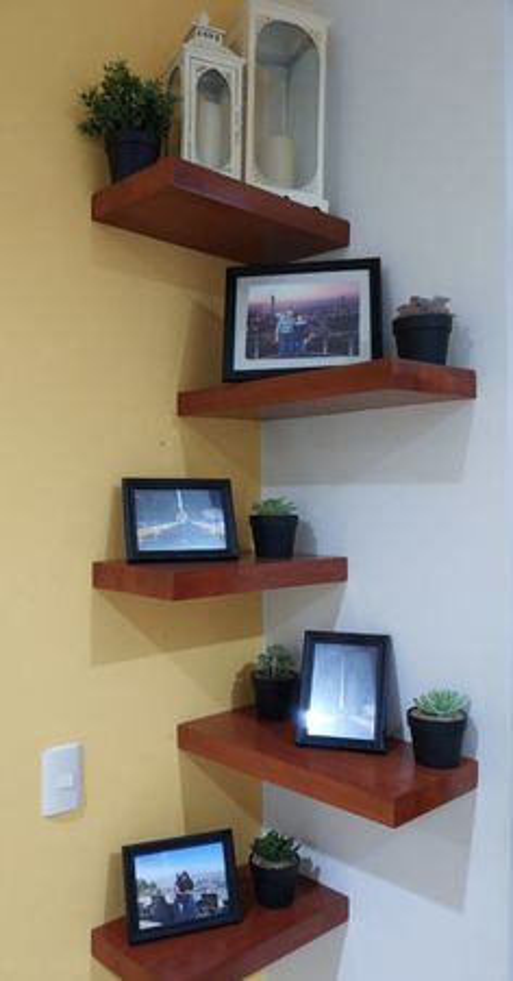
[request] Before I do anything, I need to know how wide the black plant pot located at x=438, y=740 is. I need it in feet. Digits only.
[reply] 0.3
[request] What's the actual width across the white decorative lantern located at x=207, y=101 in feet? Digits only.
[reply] 0.3
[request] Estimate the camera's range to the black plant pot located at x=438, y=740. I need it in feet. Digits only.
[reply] 5.3
